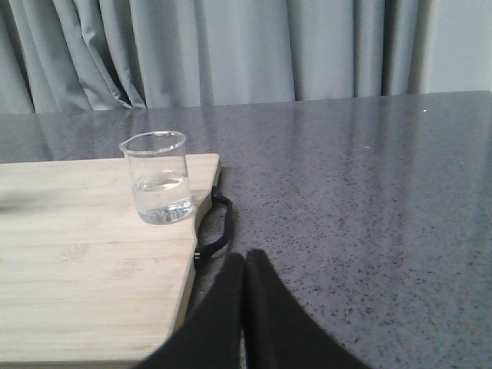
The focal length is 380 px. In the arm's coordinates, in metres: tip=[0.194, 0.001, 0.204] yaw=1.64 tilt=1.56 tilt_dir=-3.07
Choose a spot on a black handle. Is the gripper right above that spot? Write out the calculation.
Black handle: pixel (216, 227)
Where the gripper would land: below the picture
Error right in the picture ≈ -0.036 m
Error up in the picture ≈ 0.182 m
Picture right, in the arm's axes = (cos(yaw), sin(yaw)) = (cos(1.64), sin(1.64)) = (-0.069, 0.998)
Picture up, in the arm's axes = (-sin(yaw), cos(yaw)) = (-0.998, -0.069)
Move = error right × picture right + error up × picture up = -0.036 × (-0.069, 0.998) + 0.182 × (-0.998, -0.069) = (-0.179, -0.048) m
Goal = tip + move = (0.194, 0.001) + (-0.179, -0.048) = (0.015, -0.047) m
Length of the move = √((-0.179)² + (-0.048)²) = 0.185 m
Lined up (within 0.02 m)? 0.185 ≥ 0.02, so no
